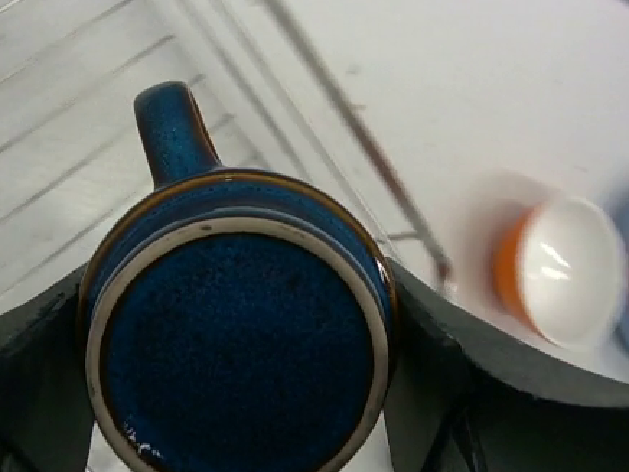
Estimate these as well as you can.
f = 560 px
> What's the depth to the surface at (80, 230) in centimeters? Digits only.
32.0
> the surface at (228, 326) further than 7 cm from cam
yes
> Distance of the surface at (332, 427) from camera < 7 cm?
no
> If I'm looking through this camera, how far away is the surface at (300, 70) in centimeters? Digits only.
39.5
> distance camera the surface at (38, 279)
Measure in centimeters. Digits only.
30.9
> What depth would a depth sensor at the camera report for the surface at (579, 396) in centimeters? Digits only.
6.5
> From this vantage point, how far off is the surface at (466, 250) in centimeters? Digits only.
46.7
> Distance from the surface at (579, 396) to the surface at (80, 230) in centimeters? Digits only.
30.6
